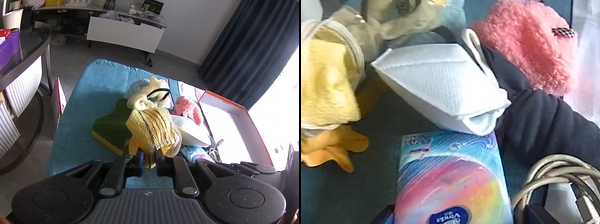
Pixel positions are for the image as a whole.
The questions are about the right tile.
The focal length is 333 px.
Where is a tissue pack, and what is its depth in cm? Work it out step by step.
Pixel: (451, 203)
Edges: (395, 203), (509, 200)
Size in the image = sqrt((509 - 395)^2 + (203 - 200)^2) = 114 px
Actual size: about 4.3 cm
Distance from the camera = focal length * actual size / size in the image = 333 * 4.3 / 114 = 12.6 cm
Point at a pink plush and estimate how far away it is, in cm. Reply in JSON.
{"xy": [531, 44], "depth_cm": 21.2}
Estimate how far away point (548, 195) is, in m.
0.186
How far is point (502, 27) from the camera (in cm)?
21.2
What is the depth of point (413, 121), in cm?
24.0
